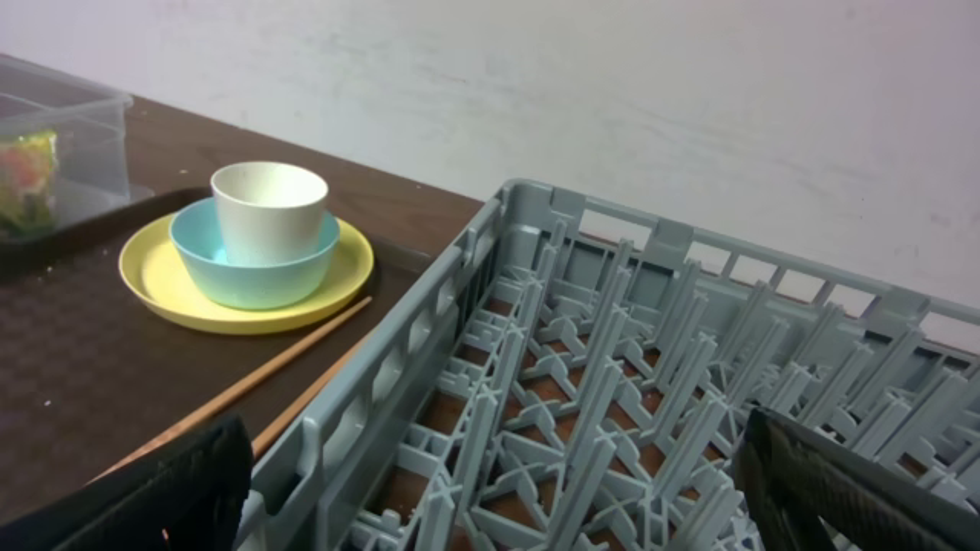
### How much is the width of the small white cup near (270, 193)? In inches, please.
2.7 inches

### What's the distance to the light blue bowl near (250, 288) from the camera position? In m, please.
0.345 meters

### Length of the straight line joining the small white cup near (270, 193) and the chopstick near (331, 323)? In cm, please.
10.7 centimeters

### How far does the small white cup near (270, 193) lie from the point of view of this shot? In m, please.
0.369 meters

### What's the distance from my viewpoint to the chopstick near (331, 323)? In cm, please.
36.9 centimeters

